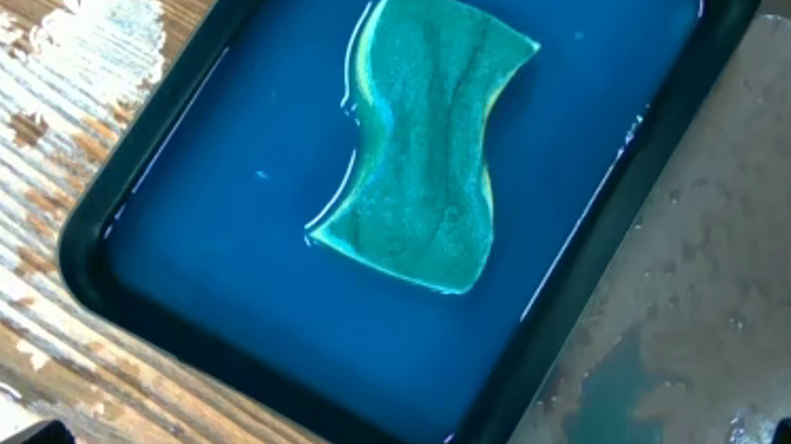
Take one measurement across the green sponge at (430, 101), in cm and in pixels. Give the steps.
True size ~ 11.1 cm
Edge pixels: (389, 273), (454, 1)
Apparent size = sqrt((454 - 389)**2 + (273 - 1)**2) = 280 px
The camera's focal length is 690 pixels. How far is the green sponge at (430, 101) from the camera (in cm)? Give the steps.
Distance = focal length * true size / apparent size = 690 * 11.1 / 280 = 27.4 cm
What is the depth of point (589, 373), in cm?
32.2
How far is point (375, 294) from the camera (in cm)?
29.8
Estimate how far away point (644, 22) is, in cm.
31.9
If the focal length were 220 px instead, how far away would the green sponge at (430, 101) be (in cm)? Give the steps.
Distance = focal length * true size / apparent size = 220 * 11.1 / 280 = 8.7 cm
